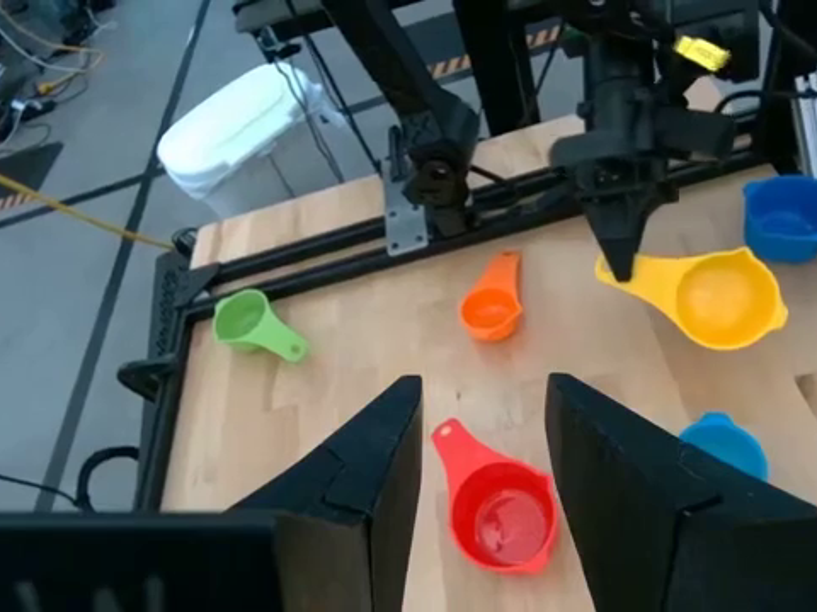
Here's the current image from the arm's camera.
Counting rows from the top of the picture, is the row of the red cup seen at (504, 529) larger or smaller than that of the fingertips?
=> larger
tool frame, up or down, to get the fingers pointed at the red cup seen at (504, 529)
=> down
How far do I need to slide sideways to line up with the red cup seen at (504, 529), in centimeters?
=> 4.5 centimeters right
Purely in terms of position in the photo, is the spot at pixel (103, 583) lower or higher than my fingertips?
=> lower
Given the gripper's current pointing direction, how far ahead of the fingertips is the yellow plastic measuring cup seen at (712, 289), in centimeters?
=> approximately 31.2 centimeters
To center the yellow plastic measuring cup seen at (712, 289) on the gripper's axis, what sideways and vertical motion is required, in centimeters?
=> 20.2 centimeters right, 7.5 centimeters down
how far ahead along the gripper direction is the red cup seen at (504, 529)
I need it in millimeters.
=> approximately 278 millimeters
